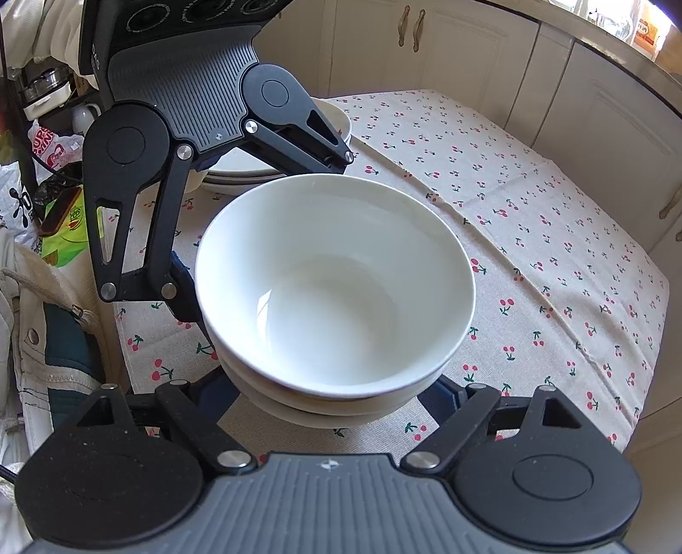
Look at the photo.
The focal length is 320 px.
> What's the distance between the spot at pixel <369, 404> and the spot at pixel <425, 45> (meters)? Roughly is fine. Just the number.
0.95
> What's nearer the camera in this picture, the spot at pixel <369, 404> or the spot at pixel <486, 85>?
spot at pixel <369, 404>
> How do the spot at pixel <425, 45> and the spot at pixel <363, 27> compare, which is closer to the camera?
spot at pixel <425, 45>
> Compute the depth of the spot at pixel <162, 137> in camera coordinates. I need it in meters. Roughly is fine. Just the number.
0.11
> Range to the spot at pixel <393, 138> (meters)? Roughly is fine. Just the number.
0.38
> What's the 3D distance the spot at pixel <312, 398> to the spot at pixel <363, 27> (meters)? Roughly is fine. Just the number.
1.14
